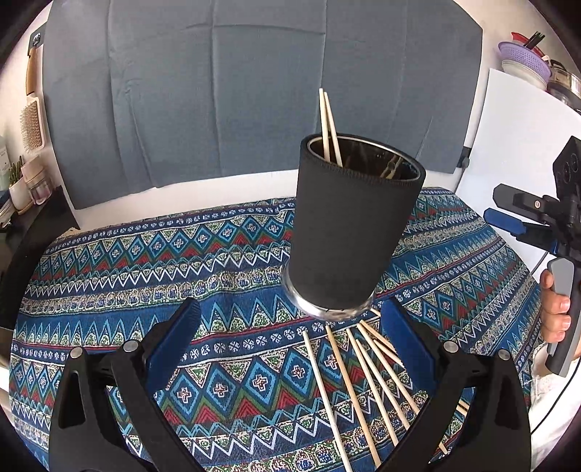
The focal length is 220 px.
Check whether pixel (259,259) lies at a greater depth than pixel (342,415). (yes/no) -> Yes.
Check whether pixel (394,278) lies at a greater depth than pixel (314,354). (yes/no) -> Yes.
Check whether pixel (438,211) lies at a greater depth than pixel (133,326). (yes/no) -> Yes.
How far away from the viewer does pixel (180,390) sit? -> 15.3 cm or so.
